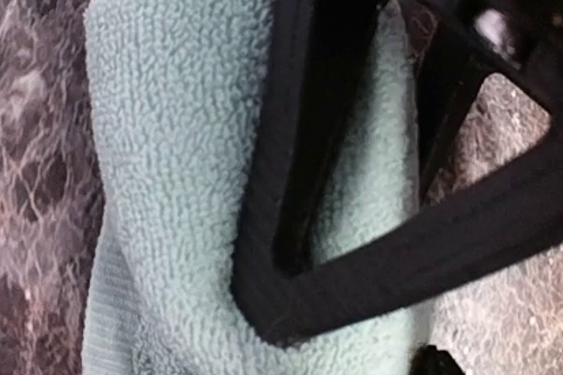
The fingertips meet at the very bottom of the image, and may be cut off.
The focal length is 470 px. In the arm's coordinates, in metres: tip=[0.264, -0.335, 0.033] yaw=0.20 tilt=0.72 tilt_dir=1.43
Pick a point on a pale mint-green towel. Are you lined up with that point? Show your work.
Pale mint-green towel: pixel (179, 192)
Where the gripper would land if lowered vertically: (354, 373)
Error right in the picture ≈ -0.035 m
Error up in the picture ≈ 0.037 m
Picture right, in the arm's axes = (cos(yaw), sin(yaw)) = (cos(0.20), sin(0.20)) = (0.980, 0.199)
Picture up, in the arm's axes = (-sin(yaw), cos(yaw)) = (-0.199, 0.980)
Move = error right * picture right + error up * picture up = -0.035 * (0.980, 0.199) + 0.037 * (-0.199, 0.980) = (-0.042, 0.029) m
Target = tip + move = (0.264, -0.335) + (-0.042, 0.029) = (0.222, -0.306) m
Length of the move = sqrt((-0.042)^2 + 0.029^2) = 0.051 m
Lined up (within 0.02 m)? 0.051 >= 0.02, so no
